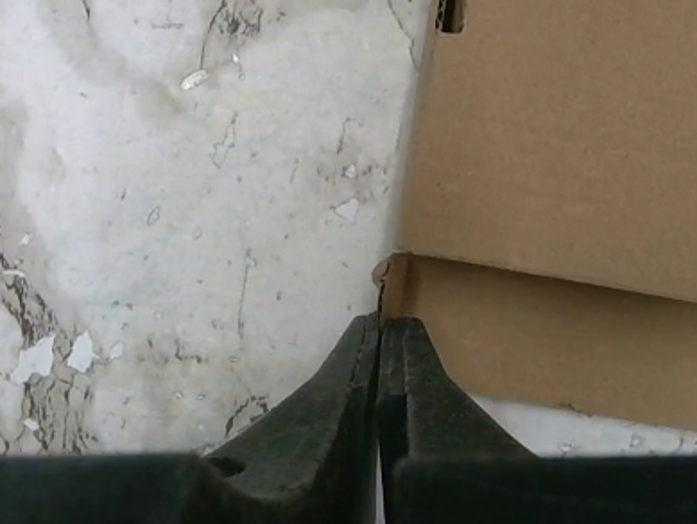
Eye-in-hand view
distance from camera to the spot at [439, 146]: 13.3 cm
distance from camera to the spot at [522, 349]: 15.1 cm
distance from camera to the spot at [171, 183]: 16.3 cm
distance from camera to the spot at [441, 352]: 15.4 cm
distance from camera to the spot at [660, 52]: 12.4 cm
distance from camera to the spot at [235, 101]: 16.0 cm
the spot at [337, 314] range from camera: 16.2 cm
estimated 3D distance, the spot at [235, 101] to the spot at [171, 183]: 2.4 cm
